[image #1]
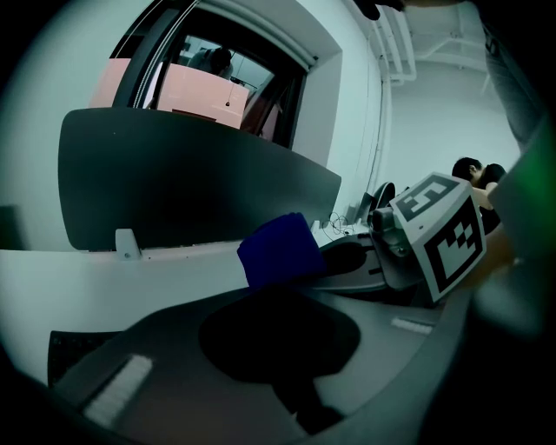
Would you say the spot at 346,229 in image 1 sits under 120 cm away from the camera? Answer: yes
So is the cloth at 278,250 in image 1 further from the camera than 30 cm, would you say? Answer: no
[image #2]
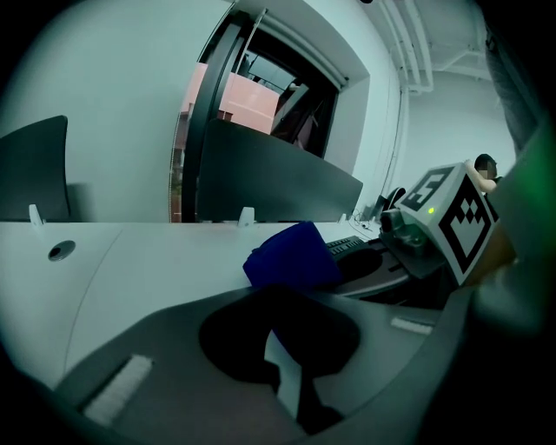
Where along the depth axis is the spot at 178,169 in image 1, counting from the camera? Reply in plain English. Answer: Estimated at 18.1 cm.
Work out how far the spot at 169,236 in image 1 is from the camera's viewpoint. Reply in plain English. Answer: Maybe 20.6 cm.
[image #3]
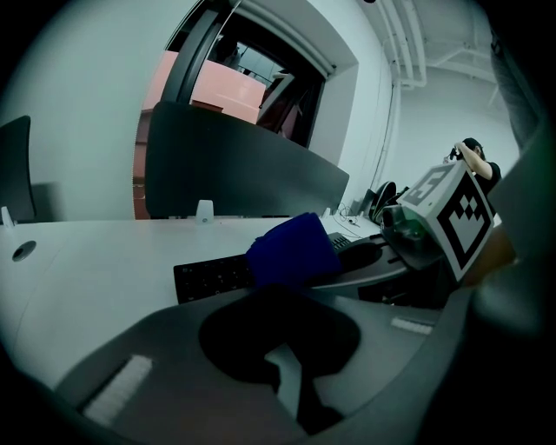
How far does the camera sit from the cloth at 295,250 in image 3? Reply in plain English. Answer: Estimated at 12.6 cm.
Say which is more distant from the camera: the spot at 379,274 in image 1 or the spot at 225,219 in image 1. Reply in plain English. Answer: The farther one is the spot at 225,219 in image 1.
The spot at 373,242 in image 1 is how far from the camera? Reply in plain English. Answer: 12.2 cm, roughly.
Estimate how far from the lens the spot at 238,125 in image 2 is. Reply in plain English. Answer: I'd say 24.8 cm.
